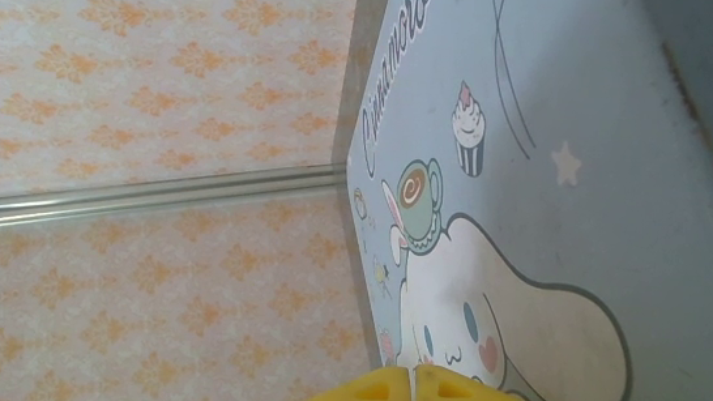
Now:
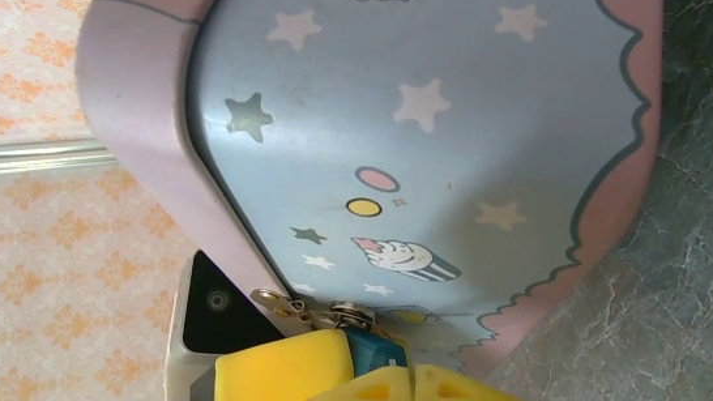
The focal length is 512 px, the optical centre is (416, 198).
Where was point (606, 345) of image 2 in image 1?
out of view
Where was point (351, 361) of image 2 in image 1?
moved
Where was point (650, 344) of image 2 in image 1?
out of view
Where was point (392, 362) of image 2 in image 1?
on the gripper
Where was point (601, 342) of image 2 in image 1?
out of view
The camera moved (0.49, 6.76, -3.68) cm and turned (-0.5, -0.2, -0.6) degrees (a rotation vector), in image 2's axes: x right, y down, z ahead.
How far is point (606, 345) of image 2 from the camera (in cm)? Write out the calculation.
Match in image 1: out of view, so can't triangulate
Depth ≈ 20.9 cm
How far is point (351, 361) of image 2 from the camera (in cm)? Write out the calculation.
Match in image 1: it moved, so can't triangulate
Depth ≈ 11.7 cm
